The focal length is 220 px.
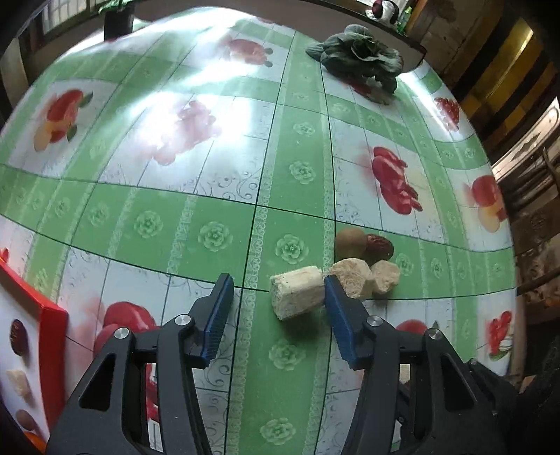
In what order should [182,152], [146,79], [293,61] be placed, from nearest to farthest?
[182,152] < [146,79] < [293,61]

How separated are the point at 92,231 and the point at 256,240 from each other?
0.424 ft

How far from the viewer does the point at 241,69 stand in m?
0.235

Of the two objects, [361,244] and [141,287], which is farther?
[361,244]

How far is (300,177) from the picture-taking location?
175 millimetres

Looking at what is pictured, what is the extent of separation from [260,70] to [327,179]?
0.203 meters

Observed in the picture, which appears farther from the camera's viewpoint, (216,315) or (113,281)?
(113,281)

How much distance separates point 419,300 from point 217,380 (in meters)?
0.172

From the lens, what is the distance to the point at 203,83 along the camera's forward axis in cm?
20.7

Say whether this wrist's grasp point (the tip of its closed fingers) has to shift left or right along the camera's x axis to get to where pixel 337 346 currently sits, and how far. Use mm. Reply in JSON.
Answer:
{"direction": "right", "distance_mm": 40}

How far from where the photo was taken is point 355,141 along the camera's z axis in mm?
215

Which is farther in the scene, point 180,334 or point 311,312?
point 311,312

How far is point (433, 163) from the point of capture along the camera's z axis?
246 millimetres

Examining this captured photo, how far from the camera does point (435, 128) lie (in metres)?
0.285

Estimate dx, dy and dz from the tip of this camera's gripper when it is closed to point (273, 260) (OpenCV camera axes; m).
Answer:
(-0.002, -0.014, 0.011)

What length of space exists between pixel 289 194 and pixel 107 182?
15.5cm

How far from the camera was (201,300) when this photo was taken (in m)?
0.095

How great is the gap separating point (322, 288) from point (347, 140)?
0.172 m

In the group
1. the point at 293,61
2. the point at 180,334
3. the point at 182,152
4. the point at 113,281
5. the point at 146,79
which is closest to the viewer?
the point at 180,334

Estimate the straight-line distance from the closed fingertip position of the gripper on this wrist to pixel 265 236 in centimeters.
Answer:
3.5

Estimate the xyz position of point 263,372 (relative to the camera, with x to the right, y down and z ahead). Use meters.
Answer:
(-0.009, 0.088, 0.111)

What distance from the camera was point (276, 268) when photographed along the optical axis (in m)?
0.140

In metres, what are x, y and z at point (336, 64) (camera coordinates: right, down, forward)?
(0.098, -0.275, 0.273)

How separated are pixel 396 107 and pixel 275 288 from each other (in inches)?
14.69

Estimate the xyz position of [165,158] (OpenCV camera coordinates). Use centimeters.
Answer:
(-9.3, -5.9, 15.6)

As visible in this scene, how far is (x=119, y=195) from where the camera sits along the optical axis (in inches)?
5.32

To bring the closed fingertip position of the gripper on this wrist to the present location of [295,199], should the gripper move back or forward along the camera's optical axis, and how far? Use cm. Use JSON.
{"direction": "forward", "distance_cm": 3.4}
